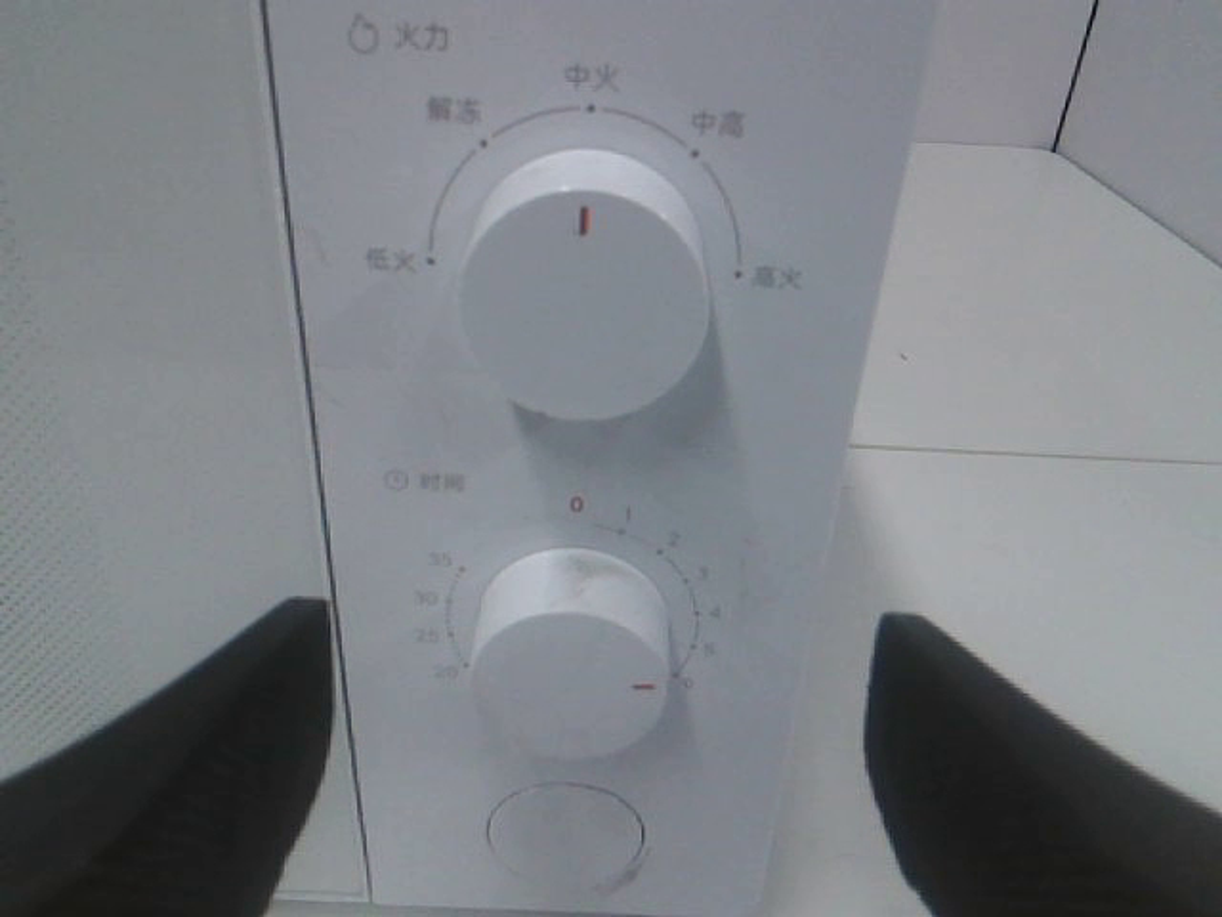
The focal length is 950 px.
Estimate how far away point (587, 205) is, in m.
0.128
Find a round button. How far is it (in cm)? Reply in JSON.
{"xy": [568, 837], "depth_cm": 21.4}
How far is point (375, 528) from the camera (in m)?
0.173
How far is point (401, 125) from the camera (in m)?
0.139
